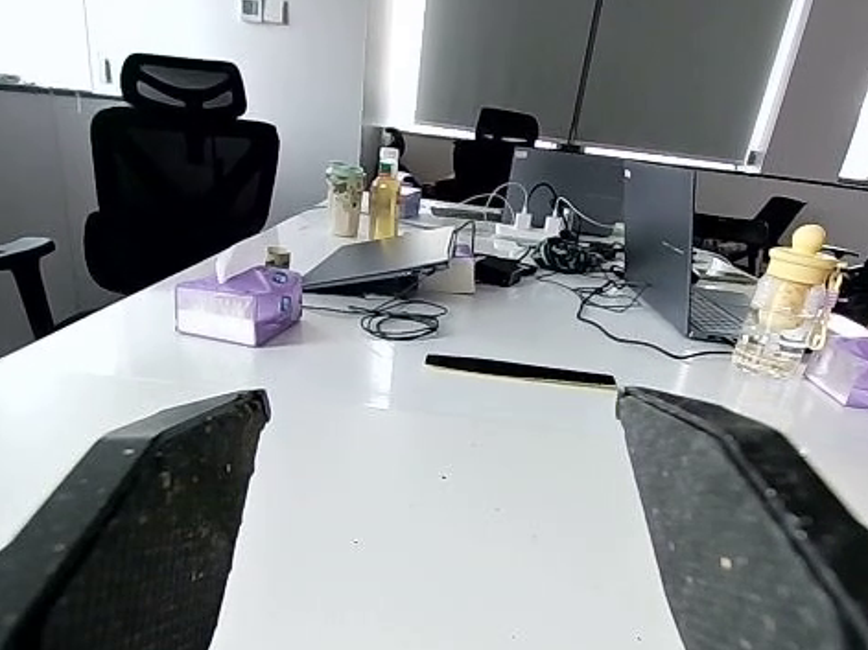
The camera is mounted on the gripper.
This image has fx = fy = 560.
the purple box near column 247, row 308, width
1) 0.040 meters
2) 0.074 meters
2
Camera distance of the laptop near column 660, row 192?
1) 1.786 meters
2) 1.236 meters
3) 0.855 meters
4) 0.591 meters
3
how big is the purple box near column 247, row 308 lengthwise
1) 0.137 meters
2) 0.083 meters
1
Whats the length of the bottle near column 797, row 293
1) 0.182 meters
2) 0.083 meters
1
